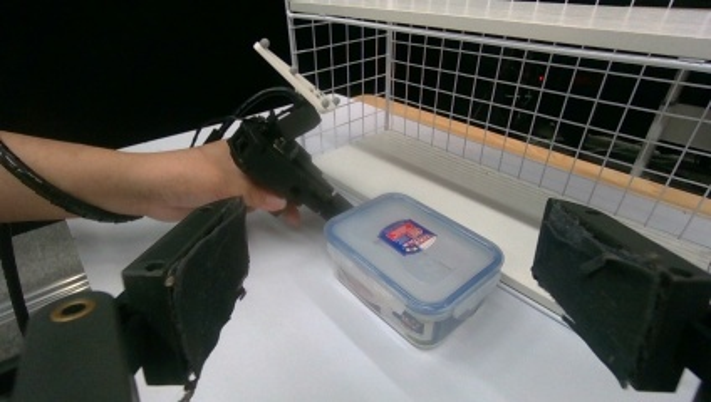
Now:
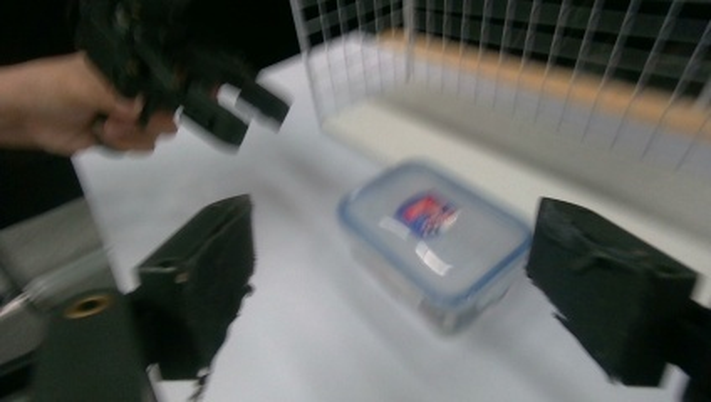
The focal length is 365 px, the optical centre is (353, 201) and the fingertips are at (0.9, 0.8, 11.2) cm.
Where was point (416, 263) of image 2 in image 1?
[400, 275]
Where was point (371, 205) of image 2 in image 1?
[358, 225]
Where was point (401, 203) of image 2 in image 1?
[385, 226]
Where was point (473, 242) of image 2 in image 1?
[450, 259]
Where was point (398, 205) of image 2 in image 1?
[382, 227]
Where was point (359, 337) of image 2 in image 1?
[341, 348]
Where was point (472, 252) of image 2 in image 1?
[448, 267]
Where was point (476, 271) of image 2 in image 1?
[453, 283]
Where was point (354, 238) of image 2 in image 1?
[342, 252]
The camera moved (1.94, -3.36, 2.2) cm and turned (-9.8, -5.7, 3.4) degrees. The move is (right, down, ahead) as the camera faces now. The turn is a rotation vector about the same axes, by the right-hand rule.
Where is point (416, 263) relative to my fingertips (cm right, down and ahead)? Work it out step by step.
Match in image 1: (400, 275)
Lens distortion: small
Corrected for the turn = (400, 275) rotated by (9.8, 5.7, -3.4) degrees = (439, 208)
Parallax in y = 208 − 263 = -55 px
Pixels from centre = 208 − 201 = 7 px
Depth = (focal length × move down − pixels from centre × move ahead) ÷ parallax = (365 × (-3.36) − 7 × 2.2) ÷ (-55) = (-1226.4 − 15.4) ÷ (-55) = -1241.8 ÷ (-55) = 22.6 cm
Right of the camera = (x − centre x) × depth ÷ focal length = (416 − 353) × 22.6 ÷ 365 = 3.9 cm
Down from the camera = (y − centre y) × depth ÷ focal length = (263 − 201) × 22.6 ÷ 365 = 3.8 cm
From the fingertips = (right, down, depth) − fingertips = (3.9, 3.8, 22.6) − (0.9, 0.8, 11.2) = (3.0, 3.0, 11.4) cm
Between the fingers? no
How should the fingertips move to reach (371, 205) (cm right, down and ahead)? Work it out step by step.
Match in image 1: (358, 225)
Lens distortion: small
Corrected for the turn = (358, 225) rotated by (9.8, 5.7, -3.4) degrees = (394, 161)
Parallax in y = 161 − 205 = -44 px
Pixels from centre = 161 − 201 = -40 px
Depth = (focal length × move down − pixels from centre × move ahead) ÷ parallax = (365 × (-3.36) − (-40) × 2.2) ÷ (-44) = (-1226.4 − (-88)) ÷ (-44) = -1138.4 ÷ (-44) = 25.9 cm
Right of the camera = (x − centre x) × depth ÷ focal length = (371 − 353) × 25.9 ÷ 365 = 1.3 cm
Down from the camera = (y − centre y) × depth ÷ focal length = (205 − 201) × 25.9 ÷ 365 = 0.3 cm
From the fingertips = (right, down, depth) − fingertips = (1.3, 0.3, 25.9) − (0.9, 0.8, 11.2) = (0.4, -0.5, 14.7) cm
Between the fingers? no
